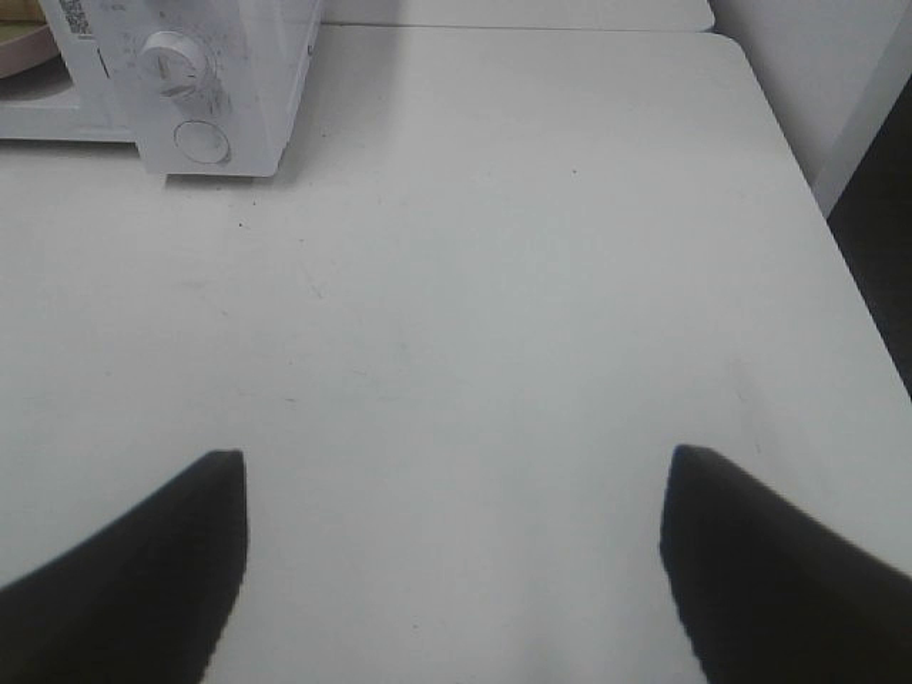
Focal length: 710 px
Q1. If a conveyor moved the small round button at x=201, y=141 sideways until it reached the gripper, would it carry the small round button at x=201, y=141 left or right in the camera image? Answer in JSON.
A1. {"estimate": "right"}

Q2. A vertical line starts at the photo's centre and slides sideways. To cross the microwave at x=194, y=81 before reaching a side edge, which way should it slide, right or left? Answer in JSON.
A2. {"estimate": "left"}

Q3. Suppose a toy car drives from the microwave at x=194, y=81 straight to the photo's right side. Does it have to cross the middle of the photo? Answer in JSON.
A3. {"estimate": "yes"}

